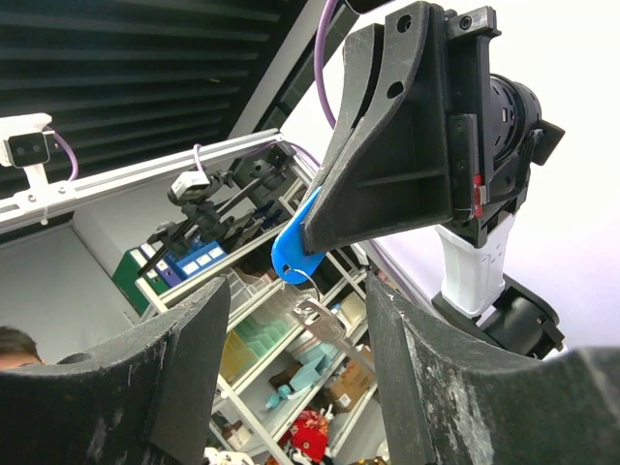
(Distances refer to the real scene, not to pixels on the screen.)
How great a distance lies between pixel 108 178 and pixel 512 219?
55.6 centimetres

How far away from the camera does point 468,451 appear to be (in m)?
0.059

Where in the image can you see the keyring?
(293, 245)

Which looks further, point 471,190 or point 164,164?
point 164,164

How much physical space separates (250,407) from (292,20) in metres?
2.598

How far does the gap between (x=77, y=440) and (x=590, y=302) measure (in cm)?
86.7

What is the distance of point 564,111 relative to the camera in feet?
2.037

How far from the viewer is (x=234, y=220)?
288.0 centimetres

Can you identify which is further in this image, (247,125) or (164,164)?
(247,125)

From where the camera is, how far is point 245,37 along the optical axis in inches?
102.34

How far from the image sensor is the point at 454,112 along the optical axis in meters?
0.184

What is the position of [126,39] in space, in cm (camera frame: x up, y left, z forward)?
(110.8, 105.6, 213.2)

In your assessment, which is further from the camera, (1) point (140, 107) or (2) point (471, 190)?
(1) point (140, 107)

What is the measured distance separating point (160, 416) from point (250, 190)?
80.4 cm

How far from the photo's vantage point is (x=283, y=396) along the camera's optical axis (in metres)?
2.366

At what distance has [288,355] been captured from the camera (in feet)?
8.218

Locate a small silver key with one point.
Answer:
(328, 323)

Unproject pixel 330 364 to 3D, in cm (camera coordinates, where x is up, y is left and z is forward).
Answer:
(-81.9, -11.4, 239.2)

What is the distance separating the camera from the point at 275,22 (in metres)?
2.675
